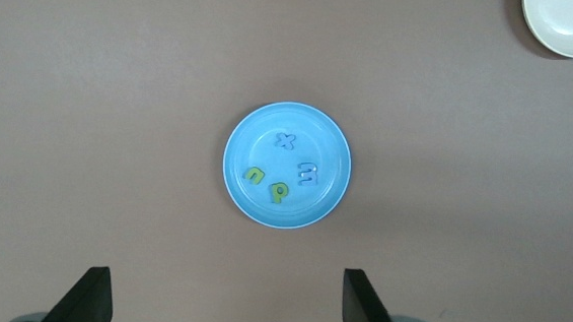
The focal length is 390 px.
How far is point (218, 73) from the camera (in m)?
0.628
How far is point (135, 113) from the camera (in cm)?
63.2
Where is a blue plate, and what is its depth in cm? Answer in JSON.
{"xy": [287, 163], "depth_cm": 63.7}
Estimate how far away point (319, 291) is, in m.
0.663
